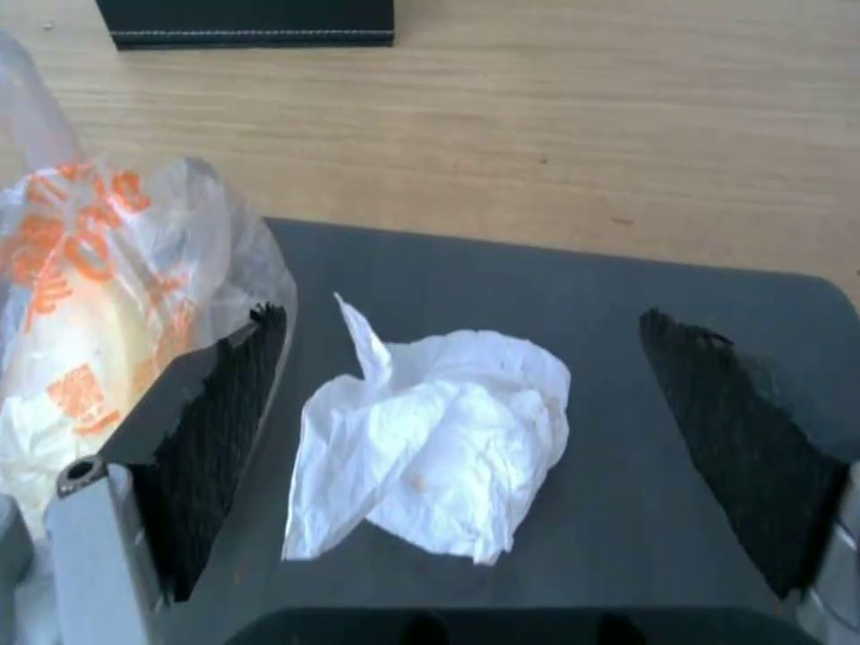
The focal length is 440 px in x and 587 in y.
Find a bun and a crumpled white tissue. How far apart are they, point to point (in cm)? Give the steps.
Bun: at (98, 296), depth ~ 12.1 cm
Crumpled white tissue: at (440, 439), depth ~ 13.8 cm
Gap in the image plane ~ 10.2 cm
Depth gap = 13.8 - 12.1 = 1.7 cm
Distance = sqrt(gap in the image plane**2 + depth gap**2) = sqrt(10.2**2 + 1.7**2) = 10.3 cm
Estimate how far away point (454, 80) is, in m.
0.308
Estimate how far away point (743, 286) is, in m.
0.229
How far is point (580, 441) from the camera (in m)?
0.187
